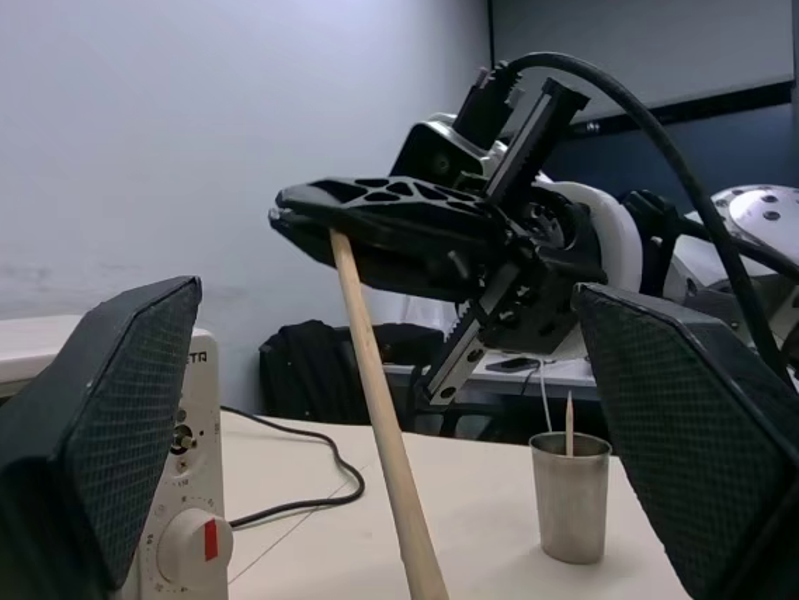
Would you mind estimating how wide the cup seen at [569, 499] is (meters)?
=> Approximately 0.051 m.
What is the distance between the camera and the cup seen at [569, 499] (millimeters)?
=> I'd say 412 mm.
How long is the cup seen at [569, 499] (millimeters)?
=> Roughly 81 mm.
